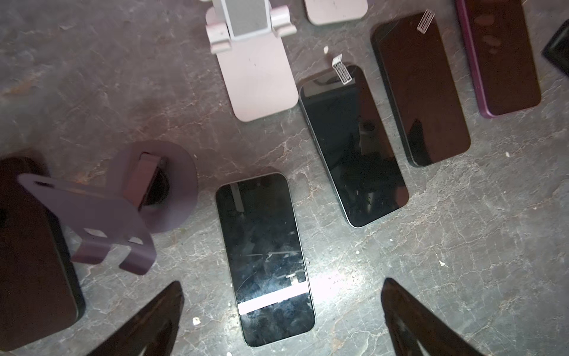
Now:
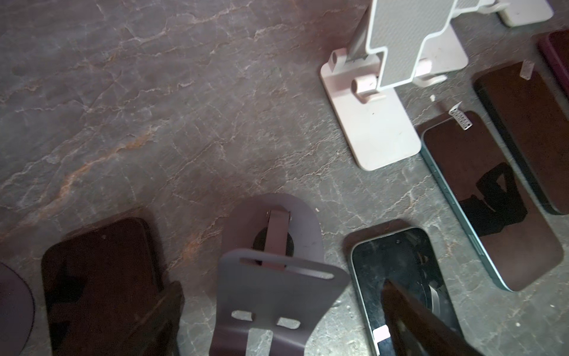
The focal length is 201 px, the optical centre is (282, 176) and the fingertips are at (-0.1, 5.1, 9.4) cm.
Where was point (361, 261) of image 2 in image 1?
[223, 199]
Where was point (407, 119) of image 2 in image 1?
[289, 71]
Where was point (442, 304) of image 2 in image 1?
[290, 234]
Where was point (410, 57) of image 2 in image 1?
[256, 5]
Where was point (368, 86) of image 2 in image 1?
[219, 35]
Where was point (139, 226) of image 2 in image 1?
[24, 164]
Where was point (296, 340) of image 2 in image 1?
[146, 253]
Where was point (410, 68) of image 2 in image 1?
[263, 18]
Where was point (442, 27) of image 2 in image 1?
out of view
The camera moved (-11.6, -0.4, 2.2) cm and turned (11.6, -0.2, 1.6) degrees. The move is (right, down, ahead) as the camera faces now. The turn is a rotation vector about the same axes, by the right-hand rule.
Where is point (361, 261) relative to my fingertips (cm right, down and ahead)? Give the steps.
Match in image 1: (223, 199)
Lens distortion: small
Corrected for the turn = (223, 199) rotated by (-11.6, 0.2, -1.6) degrees = (222, 243)
Disparity in x = 222 - 361 = -139 px
Pixels from centre = 222 - 282 = -60 px
Depth = (focal length * move right - pixels from centre * move ahead) / disparity = (201 * (-11.6) - (-60) * 2.2) / (-139) = (-2331.6 - (-132)) / (-139) = -2199.6 / (-139) = 15.8 cm
Right of the camera ~ 6.2 cm
Down from the camera ~ 6.2 cm
Offset = (right, down, depth) - fingertips = (6.2, 6.2, 15.8) - (-0.1, 5.1, 9.4) = (6.3, 1.1, 6.4) cm
Between the fingers? no
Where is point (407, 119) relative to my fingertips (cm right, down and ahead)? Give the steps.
Match in image 1: (289, 71)
Lens distortion: small
Corrected for the turn = (289, 71) rotated by (-11.6, 0.2, -1.6) degrees = (287, 118)
Disparity in x = 287 - 407 = -120 px
Pixels from centre = 287 - 282 = 5 px
Depth = (focal length * move right - pixels from centre * move ahead) / disparity = (201 * (-11.6) - 5 * 2.2) / (-120) = (-2331.6 - 11) / (-120) = -2342.6 / (-120) = 19.5 cm
Right of the camera ~ 12.2 cm
Down from the camera ~ -5.2 cm
Offset = (right, down, depth) - fingertips = (12.2, -5.2, 19.5) - (-0.1, 5.1, 9.4) = (12.3, -10.3, 10.1) cm
Between the fingers? no
